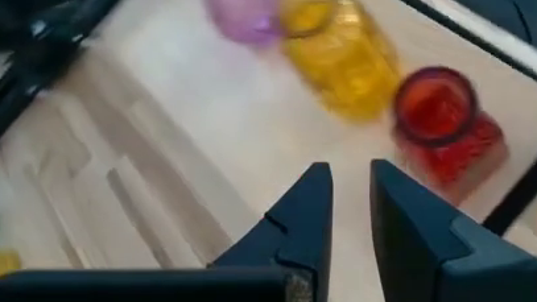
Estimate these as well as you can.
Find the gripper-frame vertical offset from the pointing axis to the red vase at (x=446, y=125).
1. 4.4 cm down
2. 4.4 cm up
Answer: 1
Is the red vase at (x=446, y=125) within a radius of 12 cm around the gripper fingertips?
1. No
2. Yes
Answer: 1
